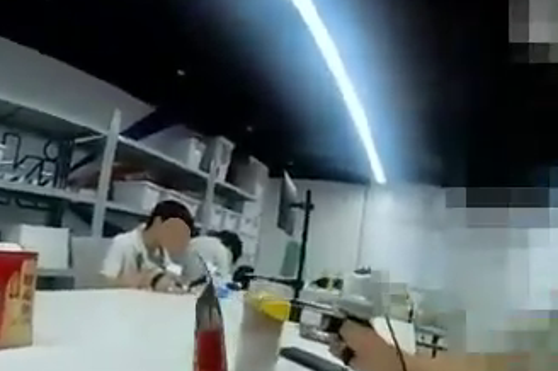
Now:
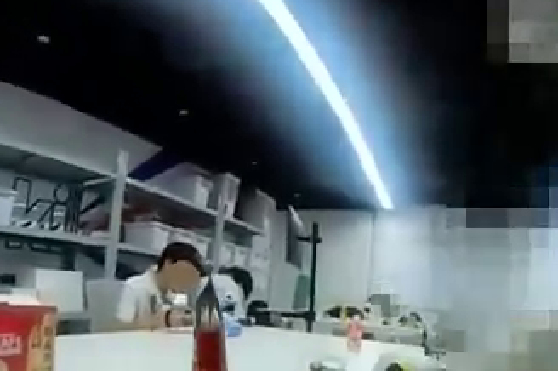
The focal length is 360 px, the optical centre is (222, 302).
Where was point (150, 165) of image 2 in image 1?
[144, 125]
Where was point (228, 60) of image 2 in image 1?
[231, 23]
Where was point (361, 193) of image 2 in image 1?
[356, 166]
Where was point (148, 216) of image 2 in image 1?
[139, 176]
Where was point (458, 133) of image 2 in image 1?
[459, 115]
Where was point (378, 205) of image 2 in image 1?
[372, 179]
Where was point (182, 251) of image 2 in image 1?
[173, 209]
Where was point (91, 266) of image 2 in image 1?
[77, 224]
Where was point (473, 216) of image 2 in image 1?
[473, 200]
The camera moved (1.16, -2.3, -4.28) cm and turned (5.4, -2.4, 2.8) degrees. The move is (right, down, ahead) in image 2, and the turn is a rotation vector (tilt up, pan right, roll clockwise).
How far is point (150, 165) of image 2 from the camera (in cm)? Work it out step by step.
Same point in image 1: (144, 125)
Lens distortion: too large to triangulate
Depth by eye ≈ 379.1 cm
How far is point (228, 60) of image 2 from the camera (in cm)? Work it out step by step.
Same point in image 1: (231, 23)
Lens distortion: too large to triangulate
Depth by eye ≈ 231.2 cm
